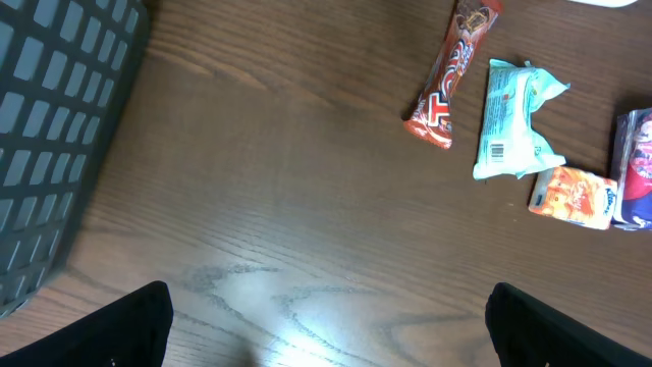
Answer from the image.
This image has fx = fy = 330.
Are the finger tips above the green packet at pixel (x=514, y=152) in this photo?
No.

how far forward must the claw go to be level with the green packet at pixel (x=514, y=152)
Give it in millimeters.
235 mm in the pointing direction.

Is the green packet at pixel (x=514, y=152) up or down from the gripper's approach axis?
It's down.

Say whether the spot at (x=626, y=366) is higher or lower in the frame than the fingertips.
In the frame, the spot at (x=626, y=366) appears lower than the fingertips.

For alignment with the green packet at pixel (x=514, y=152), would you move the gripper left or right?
Right, no doubt.

